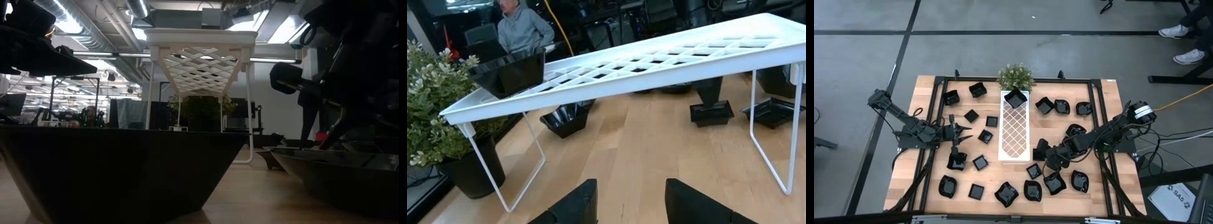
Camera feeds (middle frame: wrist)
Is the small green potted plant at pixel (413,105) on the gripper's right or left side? left
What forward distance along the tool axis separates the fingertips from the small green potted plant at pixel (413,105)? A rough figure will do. about 19 cm
